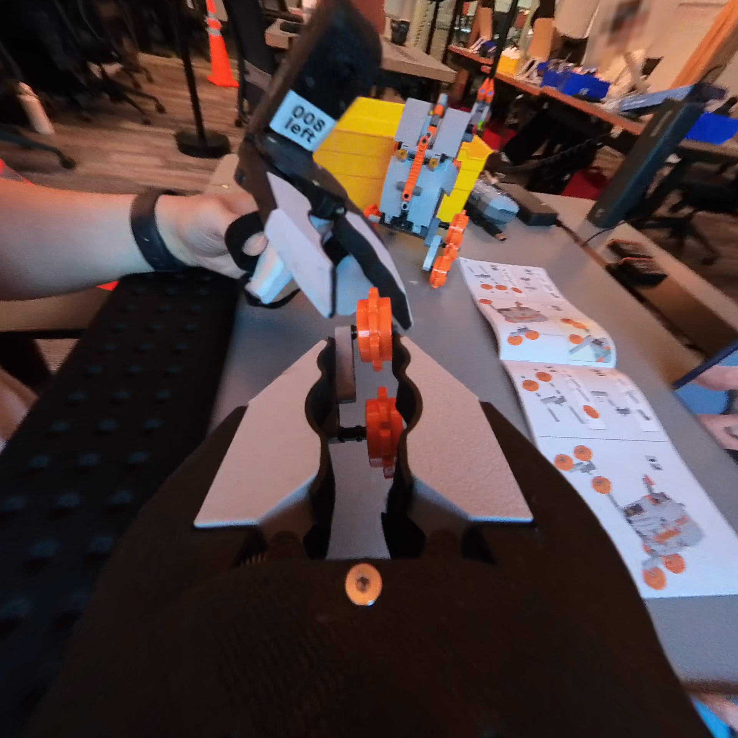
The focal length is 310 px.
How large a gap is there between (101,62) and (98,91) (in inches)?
9.30

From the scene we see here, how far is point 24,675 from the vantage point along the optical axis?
0.382 feet

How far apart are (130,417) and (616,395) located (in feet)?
1.245

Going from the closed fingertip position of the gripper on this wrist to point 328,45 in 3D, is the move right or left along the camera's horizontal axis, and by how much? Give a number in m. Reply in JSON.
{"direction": "left", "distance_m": 0.021}

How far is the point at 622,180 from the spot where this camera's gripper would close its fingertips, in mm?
649

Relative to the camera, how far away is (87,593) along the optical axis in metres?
0.134

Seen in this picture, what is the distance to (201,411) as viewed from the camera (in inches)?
8.11

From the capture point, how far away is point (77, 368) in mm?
204

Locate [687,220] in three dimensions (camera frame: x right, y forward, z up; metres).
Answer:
(2.372, 2.303, 1.108)

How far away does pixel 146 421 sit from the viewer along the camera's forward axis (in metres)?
0.188

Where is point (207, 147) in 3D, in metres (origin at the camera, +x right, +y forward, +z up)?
(-1.157, 2.221, 1.587)

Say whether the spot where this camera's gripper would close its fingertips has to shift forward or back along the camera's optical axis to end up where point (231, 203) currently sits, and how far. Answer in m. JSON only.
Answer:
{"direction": "forward", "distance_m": 0.077}

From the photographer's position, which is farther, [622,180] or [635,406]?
[622,180]

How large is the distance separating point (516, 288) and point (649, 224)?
3.030 m

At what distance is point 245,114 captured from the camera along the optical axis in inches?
75.52

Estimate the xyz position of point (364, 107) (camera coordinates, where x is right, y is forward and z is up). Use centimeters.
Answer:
(-0.8, 51.7, 43.6)

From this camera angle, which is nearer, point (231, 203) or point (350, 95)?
point (350, 95)

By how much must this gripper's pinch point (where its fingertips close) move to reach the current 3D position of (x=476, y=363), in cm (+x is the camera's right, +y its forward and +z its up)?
(10.3, 13.8, -0.8)

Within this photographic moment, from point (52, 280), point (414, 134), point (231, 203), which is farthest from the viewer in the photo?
point (414, 134)

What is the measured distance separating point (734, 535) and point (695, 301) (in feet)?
1.226

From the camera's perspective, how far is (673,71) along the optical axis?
4.197m

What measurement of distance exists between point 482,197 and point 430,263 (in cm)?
23.0

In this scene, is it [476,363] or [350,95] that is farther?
[476,363]

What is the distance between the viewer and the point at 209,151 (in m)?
2.259

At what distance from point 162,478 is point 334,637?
167 mm

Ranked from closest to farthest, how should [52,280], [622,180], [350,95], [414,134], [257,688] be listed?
[257,688] < [350,95] < [52,280] < [414,134] < [622,180]

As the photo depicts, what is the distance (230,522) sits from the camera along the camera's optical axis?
6.3 centimetres
